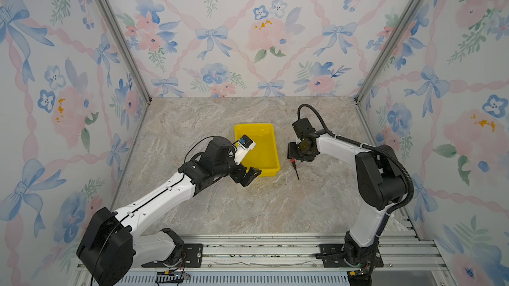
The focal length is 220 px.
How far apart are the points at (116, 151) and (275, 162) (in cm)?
68.6
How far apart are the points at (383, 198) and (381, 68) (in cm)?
79.0
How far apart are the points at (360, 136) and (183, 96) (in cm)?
94.8
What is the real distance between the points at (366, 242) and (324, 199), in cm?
26.2
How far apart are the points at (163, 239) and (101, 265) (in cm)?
23.0
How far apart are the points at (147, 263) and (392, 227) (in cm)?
87.7
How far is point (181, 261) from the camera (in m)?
0.740
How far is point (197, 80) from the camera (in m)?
1.172
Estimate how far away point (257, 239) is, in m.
0.810
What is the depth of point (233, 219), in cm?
83.6
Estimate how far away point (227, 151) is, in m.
0.627
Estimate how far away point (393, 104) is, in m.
0.995
